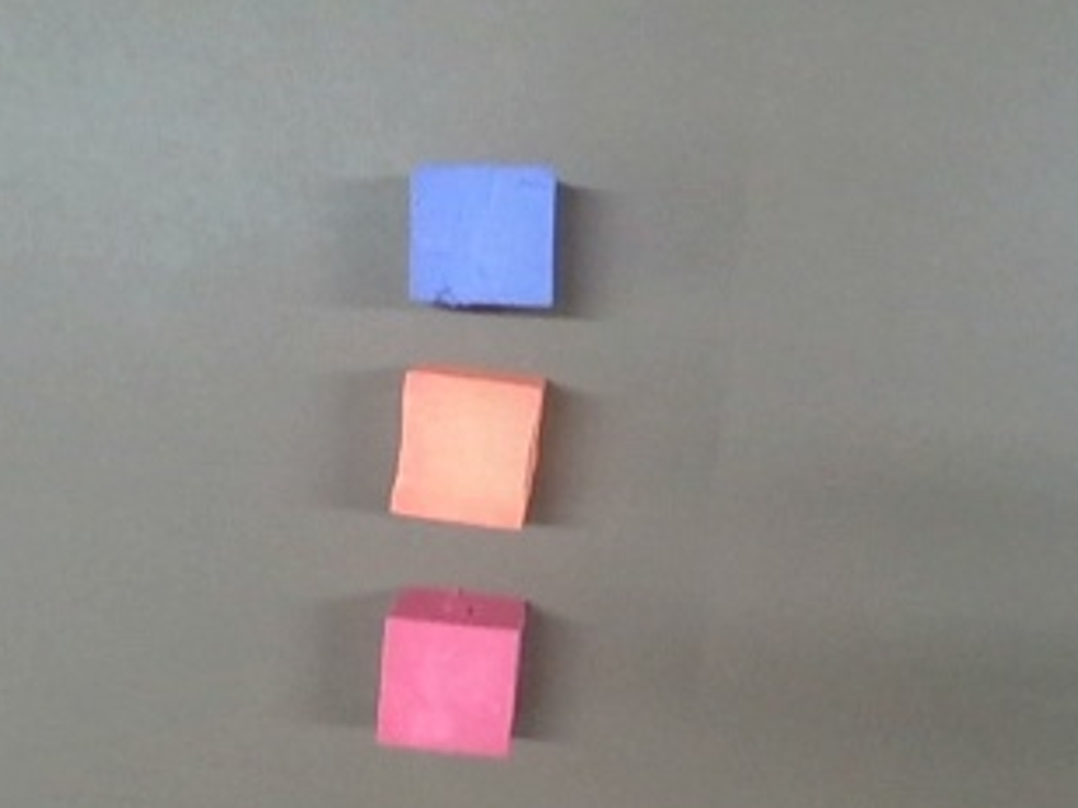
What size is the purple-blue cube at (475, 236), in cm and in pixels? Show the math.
True size ~ 6.1 cm
Edge pixels: (411, 236), (554, 236)
Size in the image = 554 - 411 = 143 px
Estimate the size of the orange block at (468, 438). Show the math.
True size ~ 6.6 cm
Edge pixels: (459, 523), (476, 374)
Size in the image = sqrt((476 - 459)**2 + (523 - 374)**2) = 150 px
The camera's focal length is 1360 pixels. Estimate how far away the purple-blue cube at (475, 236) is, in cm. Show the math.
Distance from the camera = focal length * true size / size in the image = 1360 * 6.1 / 143 = 58.0 cm
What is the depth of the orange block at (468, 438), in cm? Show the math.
Distance from the camera = focal length * true size / size in the image = 1360 * 6.6 / 150 = 59.8 cm
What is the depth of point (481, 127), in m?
0.63
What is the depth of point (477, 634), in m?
0.60
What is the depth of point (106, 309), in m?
0.65
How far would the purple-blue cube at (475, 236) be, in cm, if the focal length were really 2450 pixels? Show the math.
Distance from the camera = focal length * true size / size in the image = 2450 * 6.1 / 143 = 104.5 cm
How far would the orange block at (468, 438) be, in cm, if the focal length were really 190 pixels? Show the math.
Distance from the camera = focal length * true size / size in the image = 190 * 6.6 / 150 = 8.4 cm
